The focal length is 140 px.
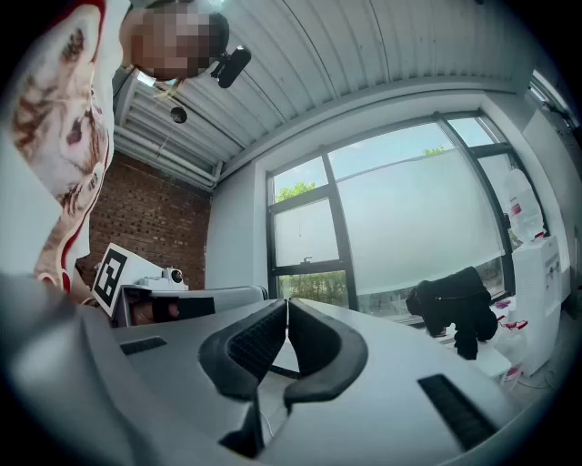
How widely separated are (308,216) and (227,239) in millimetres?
1138

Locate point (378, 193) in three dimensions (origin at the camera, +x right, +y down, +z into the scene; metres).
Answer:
(0.941, -0.389, 1.261)

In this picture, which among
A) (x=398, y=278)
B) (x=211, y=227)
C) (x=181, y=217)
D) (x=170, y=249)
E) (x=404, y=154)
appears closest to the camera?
(x=398, y=278)

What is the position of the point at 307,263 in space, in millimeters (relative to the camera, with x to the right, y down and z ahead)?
(203, 360, 1454)

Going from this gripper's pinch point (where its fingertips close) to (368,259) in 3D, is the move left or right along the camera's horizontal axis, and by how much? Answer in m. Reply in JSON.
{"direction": "right", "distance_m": 0.772}

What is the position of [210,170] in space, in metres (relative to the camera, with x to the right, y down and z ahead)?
(-1.450, -1.103, 2.204)

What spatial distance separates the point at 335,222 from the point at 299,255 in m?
0.539

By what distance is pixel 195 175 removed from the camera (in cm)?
181.5

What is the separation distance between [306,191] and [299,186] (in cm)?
18.9

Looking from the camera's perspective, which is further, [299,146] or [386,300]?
[299,146]

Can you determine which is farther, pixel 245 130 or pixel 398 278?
pixel 245 130

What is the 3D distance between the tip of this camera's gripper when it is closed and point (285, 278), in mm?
1608

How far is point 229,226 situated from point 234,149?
1259mm

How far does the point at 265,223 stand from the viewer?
5.905 feet

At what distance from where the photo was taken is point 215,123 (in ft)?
4.738

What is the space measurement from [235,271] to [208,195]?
5.375 feet

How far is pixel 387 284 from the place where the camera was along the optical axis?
1.046 m

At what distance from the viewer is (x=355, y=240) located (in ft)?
4.268

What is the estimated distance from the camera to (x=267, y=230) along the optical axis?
179.0 cm

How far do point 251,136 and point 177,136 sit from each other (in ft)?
3.720

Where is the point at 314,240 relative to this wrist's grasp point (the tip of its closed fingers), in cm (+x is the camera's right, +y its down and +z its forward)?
(28.4, 6.1, 138.7)

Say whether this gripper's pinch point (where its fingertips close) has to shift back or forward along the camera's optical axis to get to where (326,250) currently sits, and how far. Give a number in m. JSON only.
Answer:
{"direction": "forward", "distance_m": 1.286}

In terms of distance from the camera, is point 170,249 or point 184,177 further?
point 184,177

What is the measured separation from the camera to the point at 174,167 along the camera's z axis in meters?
1.514

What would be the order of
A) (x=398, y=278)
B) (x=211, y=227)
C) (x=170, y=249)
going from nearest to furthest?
(x=398, y=278) → (x=170, y=249) → (x=211, y=227)

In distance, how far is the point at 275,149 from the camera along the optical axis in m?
1.732

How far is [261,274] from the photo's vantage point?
1518 mm
